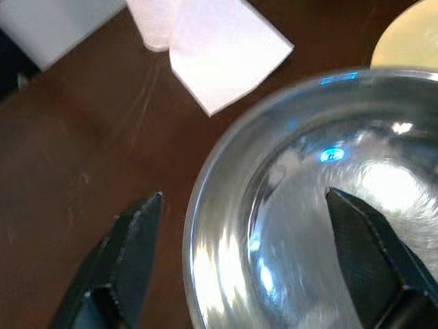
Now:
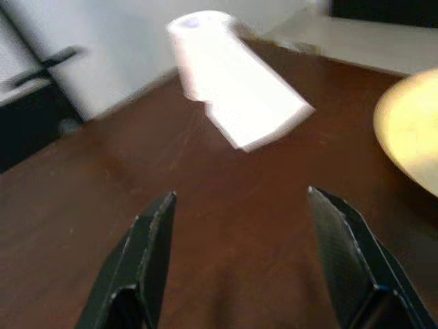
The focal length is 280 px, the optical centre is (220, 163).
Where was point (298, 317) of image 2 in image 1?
out of view
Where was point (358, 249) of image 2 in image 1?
on the gripper
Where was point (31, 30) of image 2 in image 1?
out of view
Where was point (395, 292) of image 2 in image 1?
on the gripper
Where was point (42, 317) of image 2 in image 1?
out of view
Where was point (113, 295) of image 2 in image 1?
on the gripper
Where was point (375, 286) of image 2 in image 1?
on the gripper
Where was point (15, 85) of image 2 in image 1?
out of view
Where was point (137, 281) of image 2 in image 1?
on the gripper
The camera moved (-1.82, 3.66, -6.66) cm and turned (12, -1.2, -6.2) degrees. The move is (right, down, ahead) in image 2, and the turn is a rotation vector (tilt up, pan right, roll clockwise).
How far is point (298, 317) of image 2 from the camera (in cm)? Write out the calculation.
Same point in image 1: out of view, so can't triangulate
Depth by eye ≈ 17.8 cm
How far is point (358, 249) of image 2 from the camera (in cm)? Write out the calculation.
Same point in image 1: it moves with the camera, so can't triangulate
Depth by eye ≈ 7.5 cm
